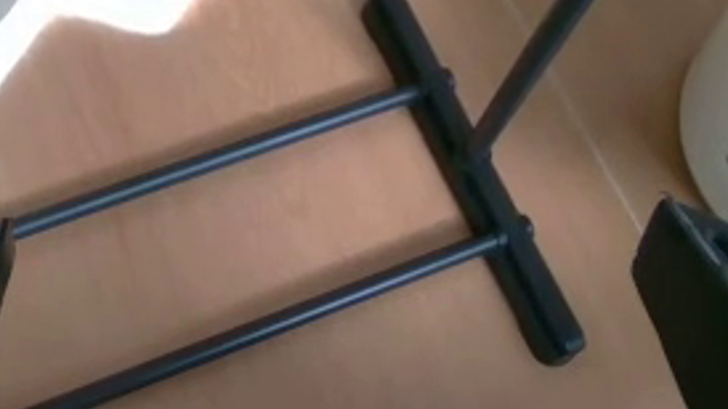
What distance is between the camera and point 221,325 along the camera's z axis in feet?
2.502

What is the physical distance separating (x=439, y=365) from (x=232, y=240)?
218 millimetres

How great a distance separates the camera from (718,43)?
0.855m

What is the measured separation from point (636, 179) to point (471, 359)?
25.6 centimetres

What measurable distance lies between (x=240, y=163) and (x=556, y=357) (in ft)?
1.108

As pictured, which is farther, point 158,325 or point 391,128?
point 391,128

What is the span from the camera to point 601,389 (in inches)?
31.49

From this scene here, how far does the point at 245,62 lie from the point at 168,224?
7.47 inches

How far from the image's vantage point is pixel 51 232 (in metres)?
0.770

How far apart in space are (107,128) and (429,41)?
0.338m

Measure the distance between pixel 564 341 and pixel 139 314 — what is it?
1.227ft

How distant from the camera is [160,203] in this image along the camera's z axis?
79.9 cm

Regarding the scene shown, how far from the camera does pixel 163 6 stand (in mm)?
882

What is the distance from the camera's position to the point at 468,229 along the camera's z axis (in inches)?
33.14

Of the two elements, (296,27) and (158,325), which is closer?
(158,325)

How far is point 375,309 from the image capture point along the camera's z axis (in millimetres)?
794

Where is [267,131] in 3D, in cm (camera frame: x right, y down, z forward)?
(-9.6, -7.0, 83.6)

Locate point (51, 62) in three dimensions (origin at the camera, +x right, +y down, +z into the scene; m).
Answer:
(-0.308, -0.140, 0.838)

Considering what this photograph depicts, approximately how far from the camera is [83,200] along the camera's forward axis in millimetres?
768

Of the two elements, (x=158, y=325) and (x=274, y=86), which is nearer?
(x=158, y=325)

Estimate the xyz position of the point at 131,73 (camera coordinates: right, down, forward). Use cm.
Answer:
(-23.0, -13.0, 84.8)
